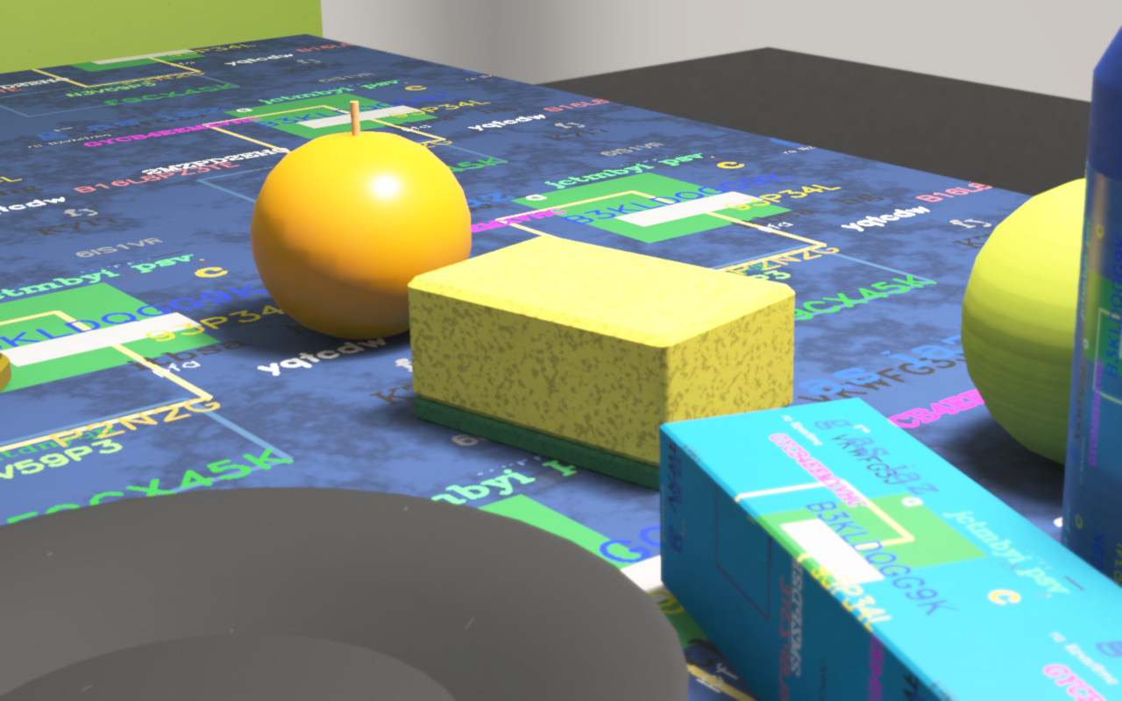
i need the depth for the surface at (703, 610)
Reply in plain English.
It's about 37.9 centimetres away.
i need the depth for the sponge at (594, 350)
Reply in plain English.
It's about 45.2 centimetres away.
i need the depth for the surface at (1113, 66)
Reply in plain English.
It's about 33.0 centimetres away.
i need the depth for the surface at (252, 553)
Reply in plain English.
It's about 39.3 centimetres away.
